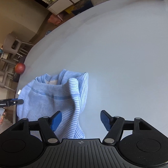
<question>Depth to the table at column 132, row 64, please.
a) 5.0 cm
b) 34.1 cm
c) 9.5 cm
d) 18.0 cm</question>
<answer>d</answer>
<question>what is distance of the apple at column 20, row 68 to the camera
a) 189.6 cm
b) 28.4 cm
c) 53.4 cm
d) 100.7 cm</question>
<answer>c</answer>
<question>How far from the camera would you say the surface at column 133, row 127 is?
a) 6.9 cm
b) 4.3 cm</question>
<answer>a</answer>
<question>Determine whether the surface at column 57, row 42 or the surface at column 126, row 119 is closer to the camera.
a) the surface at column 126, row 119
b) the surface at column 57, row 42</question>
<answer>a</answer>
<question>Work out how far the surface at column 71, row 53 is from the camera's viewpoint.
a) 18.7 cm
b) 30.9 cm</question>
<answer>b</answer>
